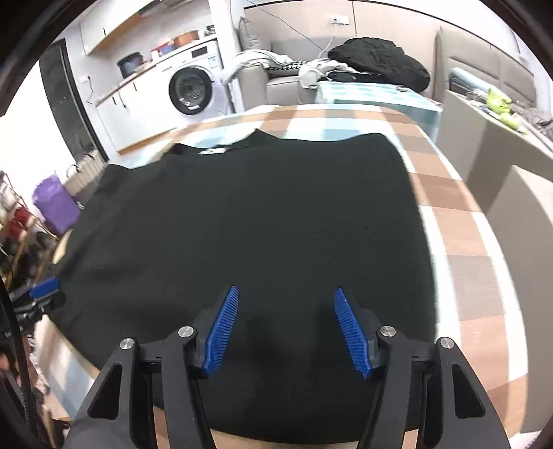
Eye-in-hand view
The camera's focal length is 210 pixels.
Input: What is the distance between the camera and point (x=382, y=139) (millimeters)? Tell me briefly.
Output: From where the picture was taken, point (x=382, y=139) is about 250 mm away.
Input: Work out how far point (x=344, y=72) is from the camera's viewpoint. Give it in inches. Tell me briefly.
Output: Along the camera's viewing axis, point (x=344, y=72) is 42 in out.
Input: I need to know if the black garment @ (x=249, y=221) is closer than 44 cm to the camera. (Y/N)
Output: Y
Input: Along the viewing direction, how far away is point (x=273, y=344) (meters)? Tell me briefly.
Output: In camera coordinates, point (x=273, y=344) has a depth of 0.12 m.
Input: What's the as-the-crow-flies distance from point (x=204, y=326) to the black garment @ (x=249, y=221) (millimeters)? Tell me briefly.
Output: The distance from point (x=204, y=326) to the black garment @ (x=249, y=221) is 127 mm.
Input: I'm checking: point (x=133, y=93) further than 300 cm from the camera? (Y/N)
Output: N
